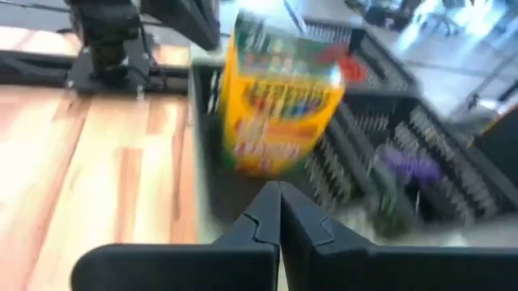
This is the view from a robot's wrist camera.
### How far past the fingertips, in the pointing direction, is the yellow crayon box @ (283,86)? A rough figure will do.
~7 centimetres

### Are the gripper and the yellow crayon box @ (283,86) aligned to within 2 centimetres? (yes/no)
No

